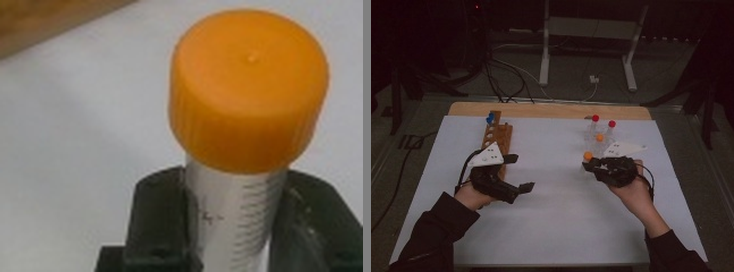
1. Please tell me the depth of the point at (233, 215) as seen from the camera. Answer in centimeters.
9 centimeters
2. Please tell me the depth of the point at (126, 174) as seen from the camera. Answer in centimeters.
29 centimeters
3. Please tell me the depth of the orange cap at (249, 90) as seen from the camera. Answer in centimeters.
6 centimeters
